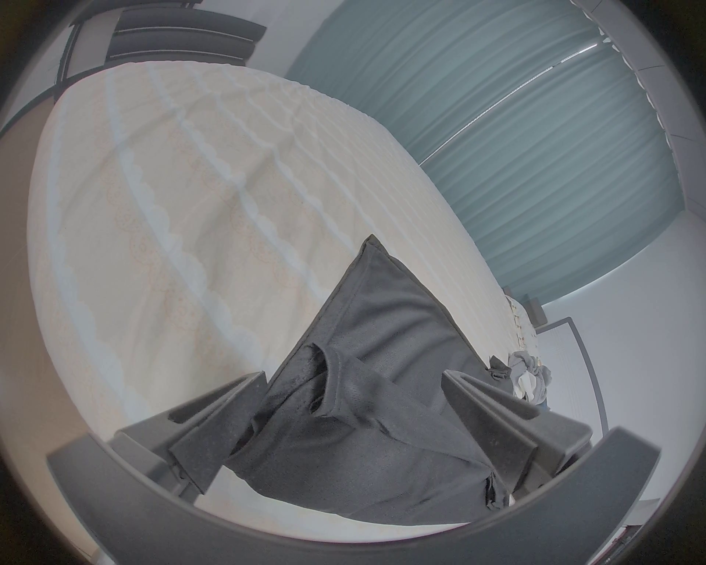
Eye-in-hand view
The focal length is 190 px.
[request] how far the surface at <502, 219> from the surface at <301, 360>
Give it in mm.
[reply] That's roughly 1718 mm.
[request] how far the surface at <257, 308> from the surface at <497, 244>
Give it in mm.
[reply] That's roughly 1786 mm.
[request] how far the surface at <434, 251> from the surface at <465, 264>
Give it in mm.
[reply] That's roughly 273 mm.
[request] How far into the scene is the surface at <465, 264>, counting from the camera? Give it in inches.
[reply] About 23.8 in from the camera.
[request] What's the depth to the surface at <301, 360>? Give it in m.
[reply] Approximately 0.127 m.
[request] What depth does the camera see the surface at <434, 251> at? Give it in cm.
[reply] The surface at <434, 251> sits about 42.0 cm away.
